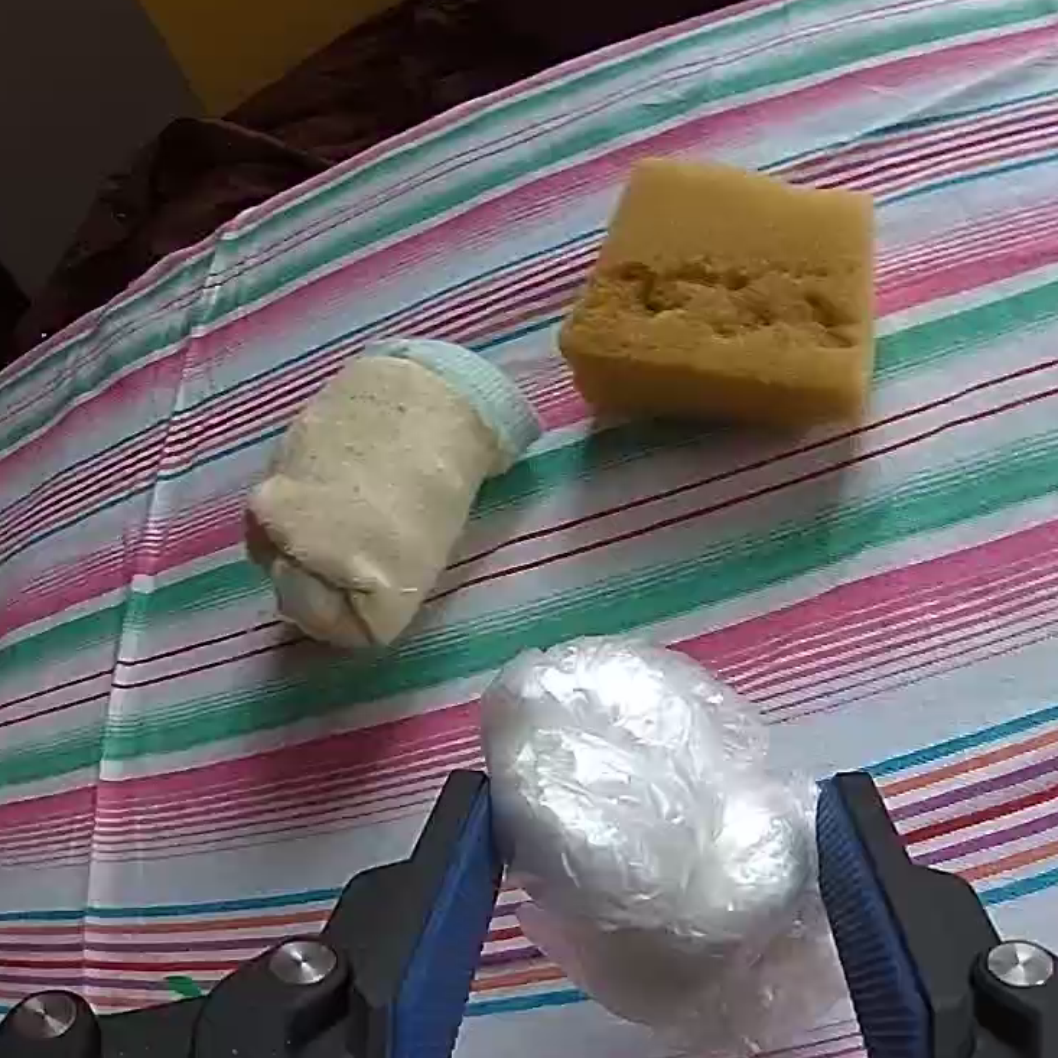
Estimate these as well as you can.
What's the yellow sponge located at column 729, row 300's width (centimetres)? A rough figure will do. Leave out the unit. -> 7
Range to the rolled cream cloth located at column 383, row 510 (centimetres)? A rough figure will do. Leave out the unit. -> 19
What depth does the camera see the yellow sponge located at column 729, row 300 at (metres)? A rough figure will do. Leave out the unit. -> 0.20
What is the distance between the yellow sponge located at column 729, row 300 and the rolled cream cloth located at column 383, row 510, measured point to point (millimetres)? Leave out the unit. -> 91
